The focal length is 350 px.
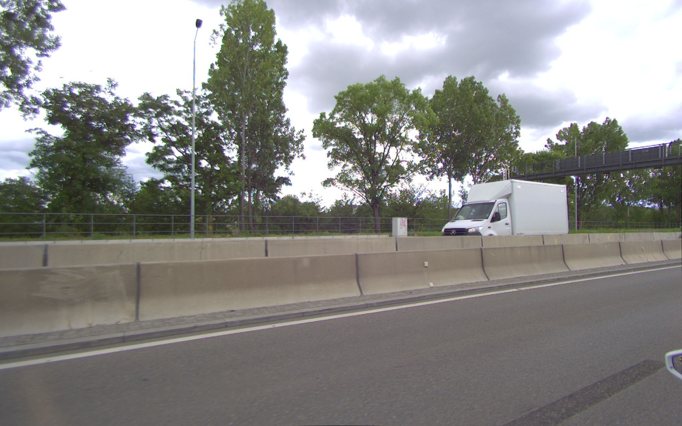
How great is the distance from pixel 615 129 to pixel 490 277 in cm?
6372

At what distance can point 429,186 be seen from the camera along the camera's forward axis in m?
47.8

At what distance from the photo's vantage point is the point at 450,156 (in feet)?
131

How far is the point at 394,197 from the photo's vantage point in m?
40.9

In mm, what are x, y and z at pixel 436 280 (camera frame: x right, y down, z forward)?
(1934, 1299, 7307)

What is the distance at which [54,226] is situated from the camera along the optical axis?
20293mm

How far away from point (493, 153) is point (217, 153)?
30.4 m

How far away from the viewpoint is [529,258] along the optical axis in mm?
9304

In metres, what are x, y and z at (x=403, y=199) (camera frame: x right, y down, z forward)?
(6.59, -1.68, 38.53)

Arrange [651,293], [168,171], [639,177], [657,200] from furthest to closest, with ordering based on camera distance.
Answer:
1. [657,200]
2. [639,177]
3. [168,171]
4. [651,293]

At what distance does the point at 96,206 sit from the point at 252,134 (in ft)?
35.0

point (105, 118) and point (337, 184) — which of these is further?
point (337, 184)

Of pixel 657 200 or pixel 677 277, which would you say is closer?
pixel 677 277

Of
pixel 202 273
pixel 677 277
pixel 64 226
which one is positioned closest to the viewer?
pixel 202 273

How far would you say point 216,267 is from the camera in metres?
5.22

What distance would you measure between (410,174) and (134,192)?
82.7 ft

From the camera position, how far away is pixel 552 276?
28.4 feet

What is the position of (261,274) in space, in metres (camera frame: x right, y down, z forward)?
(-1.31, 0.90, 5.58)

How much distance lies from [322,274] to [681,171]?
3708 inches

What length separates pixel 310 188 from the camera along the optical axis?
3582 centimetres

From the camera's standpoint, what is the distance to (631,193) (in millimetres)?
69096

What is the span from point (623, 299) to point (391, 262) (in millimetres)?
4317

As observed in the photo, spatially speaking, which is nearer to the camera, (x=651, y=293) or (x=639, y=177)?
(x=651, y=293)
